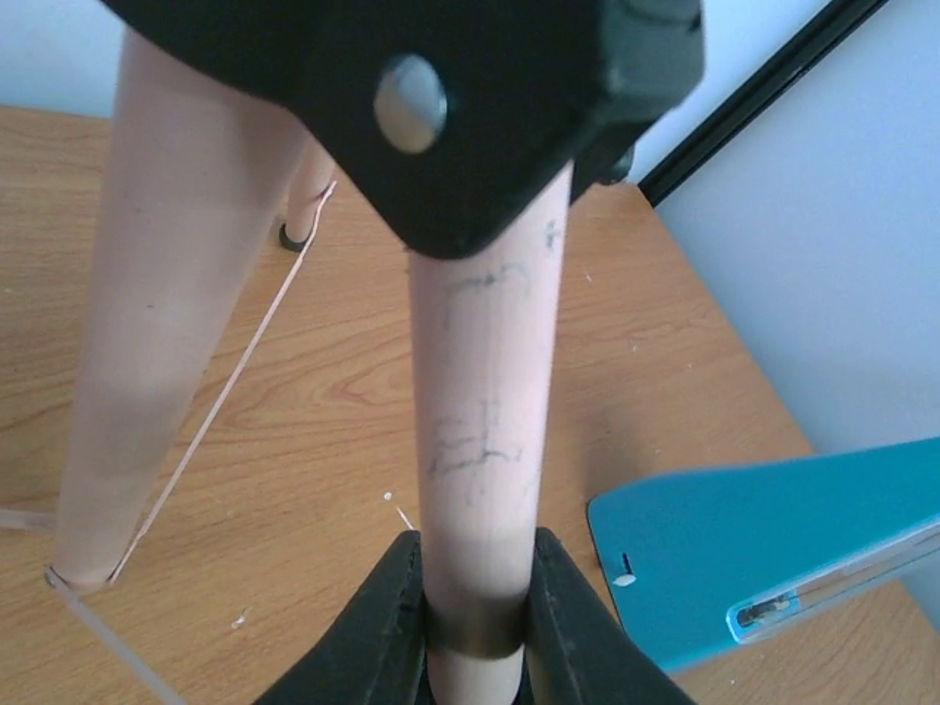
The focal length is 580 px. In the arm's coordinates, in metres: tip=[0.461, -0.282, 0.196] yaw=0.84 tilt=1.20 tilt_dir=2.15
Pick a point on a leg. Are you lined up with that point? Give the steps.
Leg: pixel (478, 426)
Going straight down, the gripper lands: below the image
Gap right in the image ≈ -0.026 m
Gap up in the image ≈ -0.003 m
Image right, in the arm's axes = (cos(yaw), sin(yaw)) = (cos(0.84), sin(0.84)) = (0.667, 0.745)
Image up, in the arm's axes = (-sin(yaw), cos(yaw)) = (-0.745, 0.667)
Move = gap right × image right + gap up × image up = -0.026 × (0.667, 0.745) + (-0.003) × (-0.745, 0.667) = (-0.015, -0.021) m
Target = tip + move = (0.461, -0.282) + (-0.015, -0.021) = (0.446, -0.303) m
Distance to move = √((-0.015)² + (-0.021)²) = 0.026 m
Lined up (within 0.02 m)? 0.026 ≥ 0.02, so no
